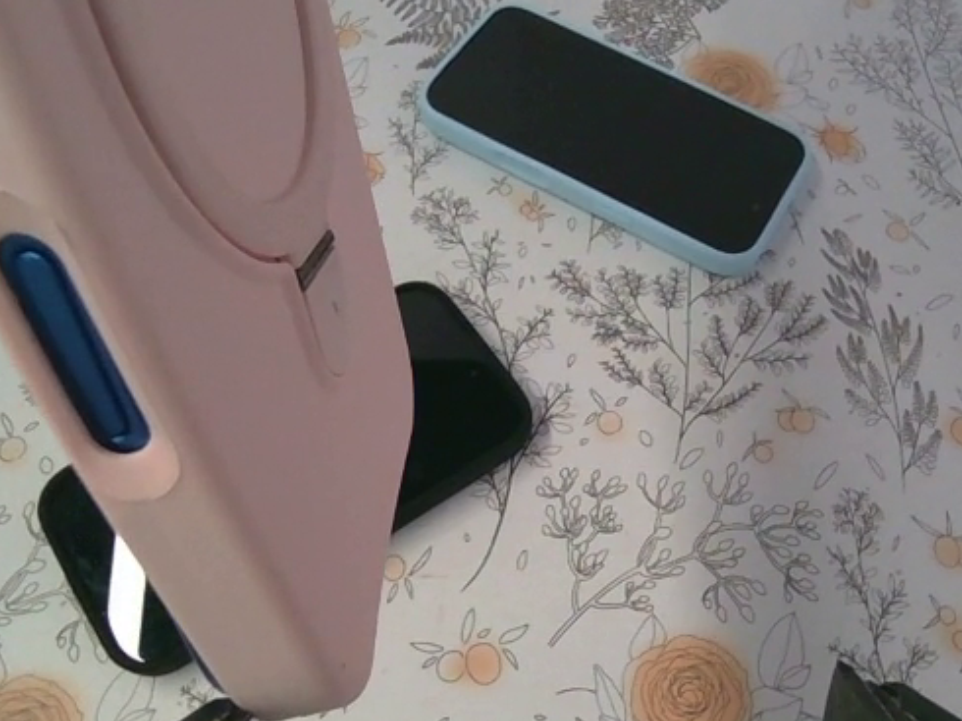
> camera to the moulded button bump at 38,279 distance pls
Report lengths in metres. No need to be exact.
I'd say 0.06 metres.
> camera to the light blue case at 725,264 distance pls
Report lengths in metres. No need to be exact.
I'd say 0.32 metres.
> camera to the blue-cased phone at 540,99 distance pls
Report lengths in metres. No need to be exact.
I'd say 0.34 metres.
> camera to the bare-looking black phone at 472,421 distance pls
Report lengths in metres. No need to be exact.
I'd say 0.29 metres.
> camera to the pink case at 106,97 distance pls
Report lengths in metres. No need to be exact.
I'd say 0.06 metres.
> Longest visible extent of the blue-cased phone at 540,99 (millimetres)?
It's 154 millimetres long.
